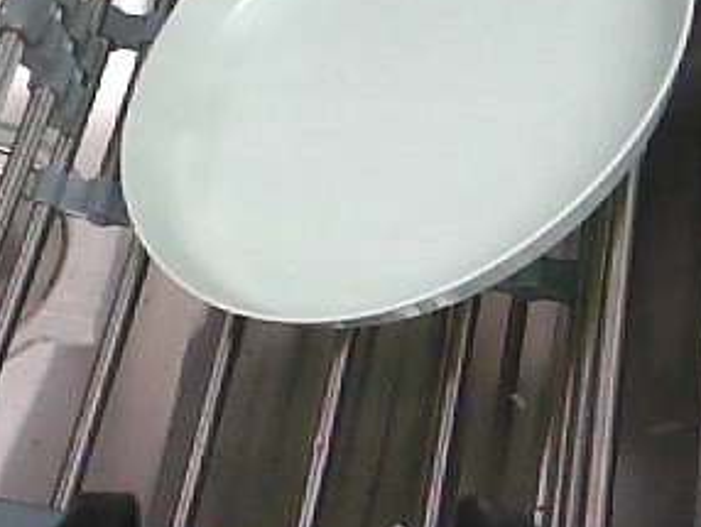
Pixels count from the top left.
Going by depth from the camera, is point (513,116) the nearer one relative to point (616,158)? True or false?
False
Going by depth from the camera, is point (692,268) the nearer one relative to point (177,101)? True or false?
True
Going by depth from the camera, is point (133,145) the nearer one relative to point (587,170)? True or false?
False
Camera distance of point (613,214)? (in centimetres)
29.9 cm
